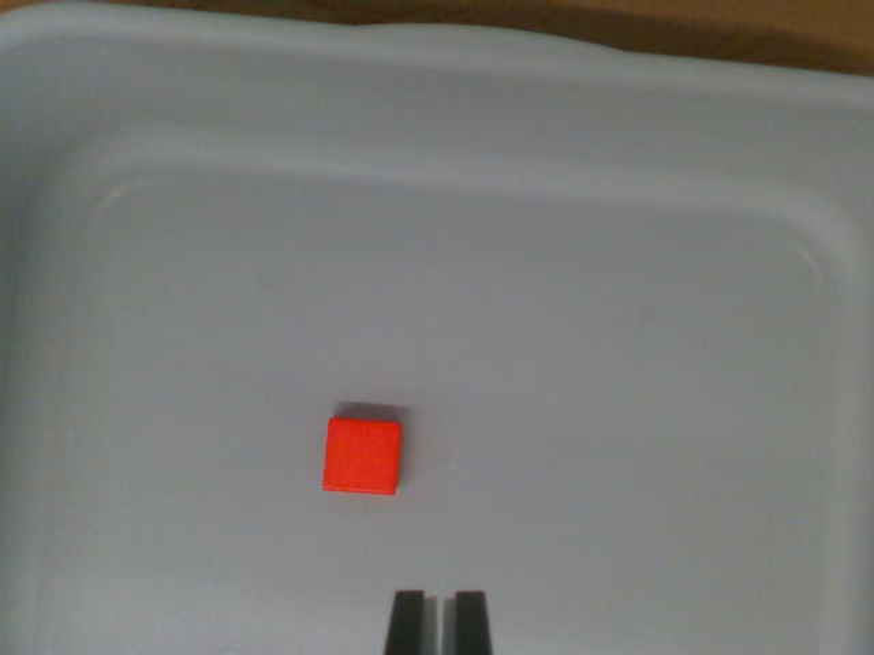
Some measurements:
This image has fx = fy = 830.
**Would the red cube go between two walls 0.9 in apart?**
no

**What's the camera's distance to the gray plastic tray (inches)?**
20.9 in

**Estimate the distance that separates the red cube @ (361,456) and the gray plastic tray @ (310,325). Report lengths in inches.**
3.6 in

